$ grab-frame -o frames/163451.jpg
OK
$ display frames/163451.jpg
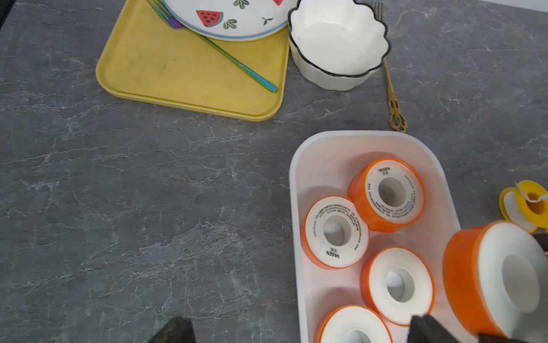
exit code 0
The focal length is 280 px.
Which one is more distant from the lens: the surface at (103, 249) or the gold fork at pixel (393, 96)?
The gold fork at pixel (393, 96)

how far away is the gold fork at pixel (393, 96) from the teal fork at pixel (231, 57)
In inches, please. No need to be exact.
~9in

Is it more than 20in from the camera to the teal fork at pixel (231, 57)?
No

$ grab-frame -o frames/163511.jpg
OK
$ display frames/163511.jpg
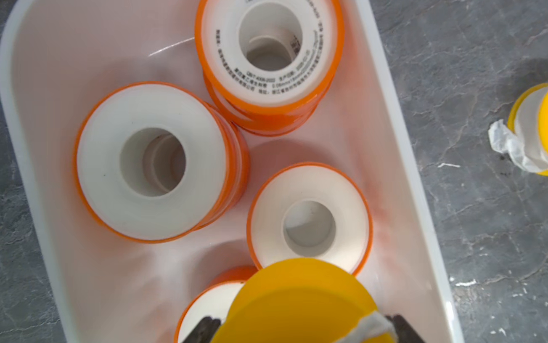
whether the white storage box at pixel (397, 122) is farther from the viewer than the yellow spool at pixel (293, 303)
Yes

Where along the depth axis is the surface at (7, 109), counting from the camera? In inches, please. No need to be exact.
~5in

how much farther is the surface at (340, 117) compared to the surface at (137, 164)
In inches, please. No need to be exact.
~1in

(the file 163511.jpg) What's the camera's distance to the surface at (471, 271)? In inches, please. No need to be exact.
~7in

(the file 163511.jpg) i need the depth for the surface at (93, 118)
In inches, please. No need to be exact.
~5in

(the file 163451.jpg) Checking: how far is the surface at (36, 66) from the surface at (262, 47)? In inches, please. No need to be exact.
~11in

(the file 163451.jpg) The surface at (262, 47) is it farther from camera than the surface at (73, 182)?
Yes

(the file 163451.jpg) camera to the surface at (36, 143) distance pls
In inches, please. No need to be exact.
~13in

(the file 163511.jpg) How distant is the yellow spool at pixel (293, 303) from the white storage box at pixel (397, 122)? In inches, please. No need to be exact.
~3in

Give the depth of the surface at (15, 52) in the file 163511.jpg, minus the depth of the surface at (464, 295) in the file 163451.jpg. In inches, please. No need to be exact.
-1in

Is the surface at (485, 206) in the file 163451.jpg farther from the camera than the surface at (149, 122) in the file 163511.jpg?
Yes

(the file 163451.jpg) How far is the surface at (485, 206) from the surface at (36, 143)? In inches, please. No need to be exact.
~21in

